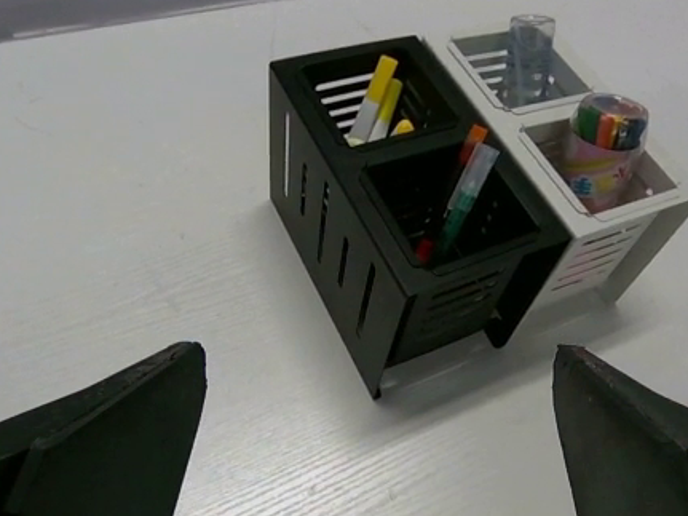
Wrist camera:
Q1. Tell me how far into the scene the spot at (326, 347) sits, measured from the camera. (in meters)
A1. 0.436m

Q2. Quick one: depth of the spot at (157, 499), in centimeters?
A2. 12.2cm

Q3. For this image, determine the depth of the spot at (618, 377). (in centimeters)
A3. 11.1cm

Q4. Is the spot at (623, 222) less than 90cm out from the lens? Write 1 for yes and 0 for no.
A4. 1

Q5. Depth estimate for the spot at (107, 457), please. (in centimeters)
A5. 10.3cm

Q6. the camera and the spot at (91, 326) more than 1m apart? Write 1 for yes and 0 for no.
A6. 0

